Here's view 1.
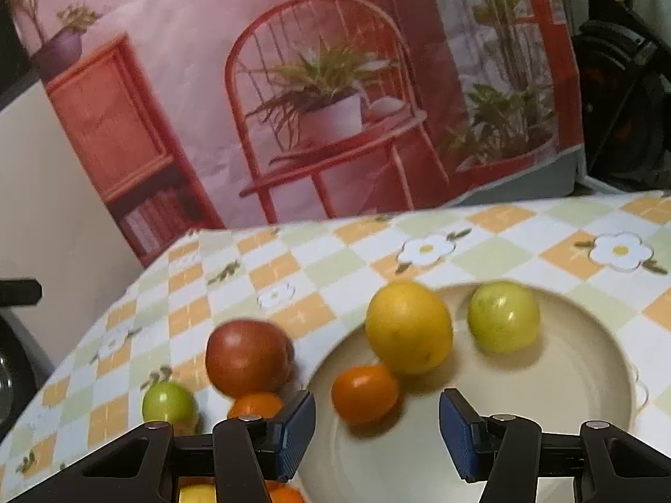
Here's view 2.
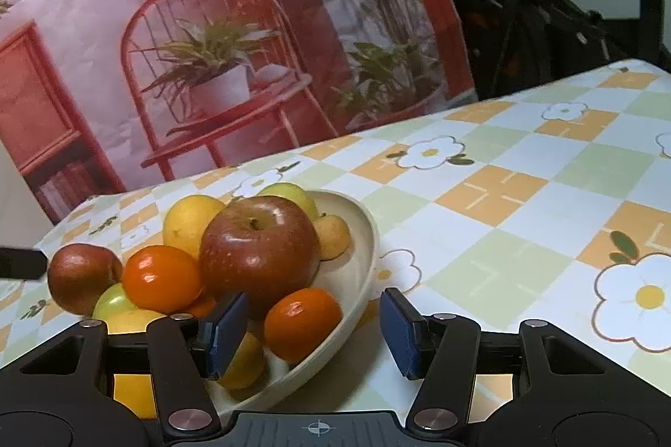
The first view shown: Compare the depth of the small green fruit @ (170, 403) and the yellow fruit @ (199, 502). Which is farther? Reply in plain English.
My answer is the small green fruit.
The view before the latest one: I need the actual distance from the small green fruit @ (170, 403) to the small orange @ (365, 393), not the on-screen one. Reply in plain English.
Straight line: 15.2 centimeters.
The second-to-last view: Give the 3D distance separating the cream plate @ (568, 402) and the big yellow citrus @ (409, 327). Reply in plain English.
I'd say 10.3 centimeters.
